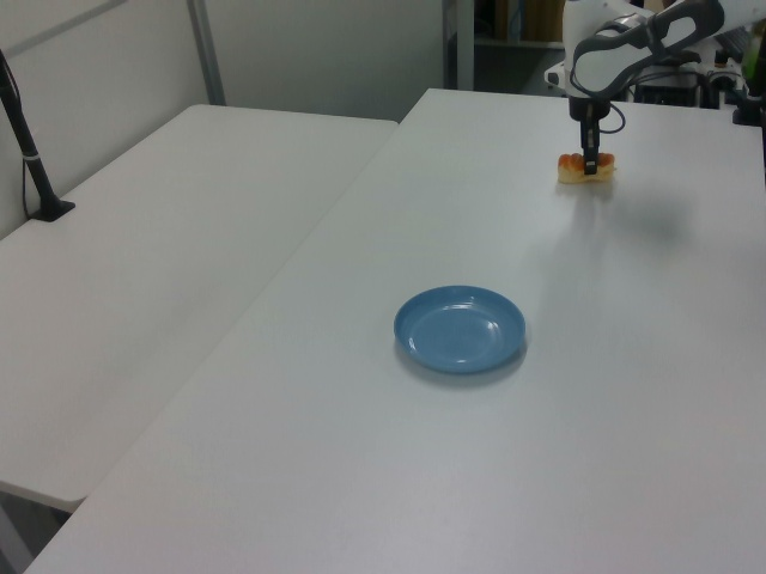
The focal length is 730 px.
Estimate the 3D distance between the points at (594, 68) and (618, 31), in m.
0.075
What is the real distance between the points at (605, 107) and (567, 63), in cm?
11.1
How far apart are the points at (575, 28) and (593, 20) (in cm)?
3.2
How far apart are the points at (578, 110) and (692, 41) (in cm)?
30.9
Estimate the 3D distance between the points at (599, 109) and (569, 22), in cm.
17.7
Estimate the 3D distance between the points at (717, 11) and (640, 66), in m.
0.135
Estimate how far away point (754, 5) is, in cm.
100.8
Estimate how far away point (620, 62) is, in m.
1.141
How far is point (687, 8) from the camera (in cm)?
104.0
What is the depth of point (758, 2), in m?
1.004
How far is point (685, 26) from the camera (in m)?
1.054
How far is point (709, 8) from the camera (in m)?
1.025
